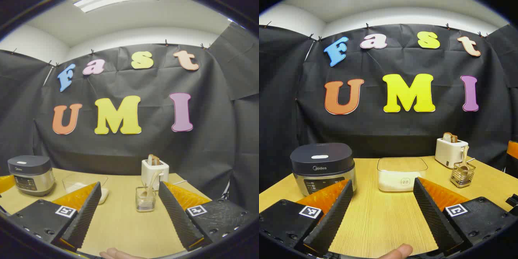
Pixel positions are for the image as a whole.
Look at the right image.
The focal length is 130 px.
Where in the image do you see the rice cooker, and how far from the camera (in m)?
(322, 168), 0.268 m

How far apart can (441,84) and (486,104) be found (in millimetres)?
358

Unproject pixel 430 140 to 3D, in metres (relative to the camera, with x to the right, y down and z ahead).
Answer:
(0.283, 0.087, 0.789)

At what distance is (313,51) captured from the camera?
0.79 meters

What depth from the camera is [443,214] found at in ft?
0.21

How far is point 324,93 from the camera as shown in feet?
2.63

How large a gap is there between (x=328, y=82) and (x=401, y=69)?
0.55 m

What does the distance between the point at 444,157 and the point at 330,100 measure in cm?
85.0

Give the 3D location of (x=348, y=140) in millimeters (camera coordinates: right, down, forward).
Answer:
(-267, 86, 803)

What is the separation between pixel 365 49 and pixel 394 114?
0.65 metres

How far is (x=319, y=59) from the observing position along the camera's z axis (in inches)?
31.87

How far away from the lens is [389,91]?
0.77m

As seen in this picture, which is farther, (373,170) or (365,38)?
(365,38)

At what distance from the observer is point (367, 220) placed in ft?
0.78

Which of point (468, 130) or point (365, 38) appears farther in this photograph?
point (365, 38)

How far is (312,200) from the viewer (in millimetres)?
79

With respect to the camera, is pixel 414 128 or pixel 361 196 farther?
pixel 414 128

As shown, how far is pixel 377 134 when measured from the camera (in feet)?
2.59
